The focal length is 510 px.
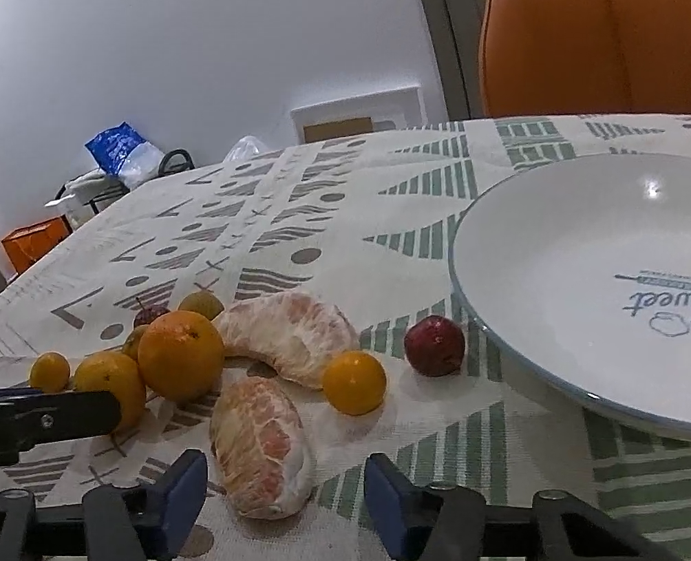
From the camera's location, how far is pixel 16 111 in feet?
6.564

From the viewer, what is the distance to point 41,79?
6.205 feet

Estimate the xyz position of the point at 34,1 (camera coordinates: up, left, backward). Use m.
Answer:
(1.256, 1.268, -1.675)

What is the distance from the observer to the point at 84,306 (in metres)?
0.341

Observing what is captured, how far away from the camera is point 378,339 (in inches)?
9.36

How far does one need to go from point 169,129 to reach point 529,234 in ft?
6.388

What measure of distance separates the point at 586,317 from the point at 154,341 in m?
0.195

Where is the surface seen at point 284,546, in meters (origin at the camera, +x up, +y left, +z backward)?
(-0.088, 0.019, -0.154)

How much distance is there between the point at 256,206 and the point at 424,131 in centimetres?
19.0

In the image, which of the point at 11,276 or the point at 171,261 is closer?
the point at 171,261

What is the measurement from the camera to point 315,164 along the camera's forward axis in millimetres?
486

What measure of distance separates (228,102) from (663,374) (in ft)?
6.162

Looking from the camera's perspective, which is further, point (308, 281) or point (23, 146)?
point (23, 146)

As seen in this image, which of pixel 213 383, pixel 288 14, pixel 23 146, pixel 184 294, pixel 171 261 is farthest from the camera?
pixel 23 146

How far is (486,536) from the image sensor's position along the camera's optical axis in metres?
0.083

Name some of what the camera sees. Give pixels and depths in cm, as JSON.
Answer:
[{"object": "bowl", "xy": [578, 243], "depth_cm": 25.3}, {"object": "red fruit", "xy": [434, 343], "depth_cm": 20.2}, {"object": "longer segment", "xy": [285, 332], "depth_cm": 24.0}, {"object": "small orange fruit", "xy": [354, 380], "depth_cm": 19.5}]

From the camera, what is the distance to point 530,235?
0.817 feet

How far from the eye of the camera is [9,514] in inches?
2.63
